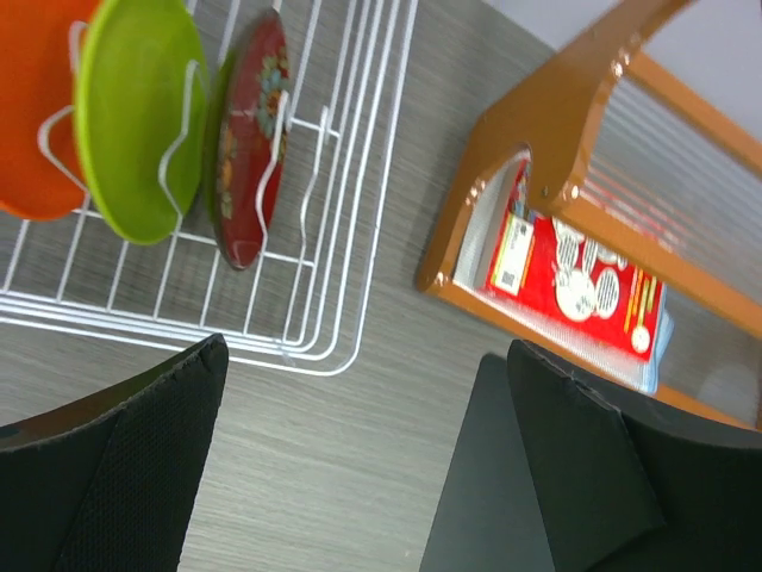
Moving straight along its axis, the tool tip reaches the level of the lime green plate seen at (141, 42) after 17.5 centimetres.
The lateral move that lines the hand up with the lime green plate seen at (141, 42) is 12.2 centimetres to the left.
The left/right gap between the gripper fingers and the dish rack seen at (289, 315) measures 6.8 centimetres to the left.
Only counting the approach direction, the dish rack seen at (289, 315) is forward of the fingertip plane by 13.9 centimetres.
